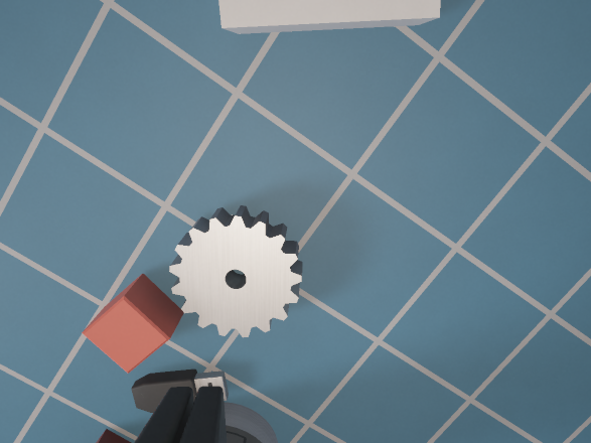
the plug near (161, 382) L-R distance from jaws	left 4 cm
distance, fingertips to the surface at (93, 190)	12 cm
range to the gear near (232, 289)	19 cm
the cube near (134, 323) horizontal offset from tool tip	left 4 cm
